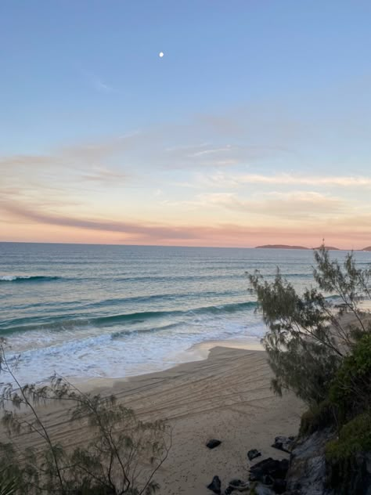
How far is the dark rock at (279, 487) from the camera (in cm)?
688.5
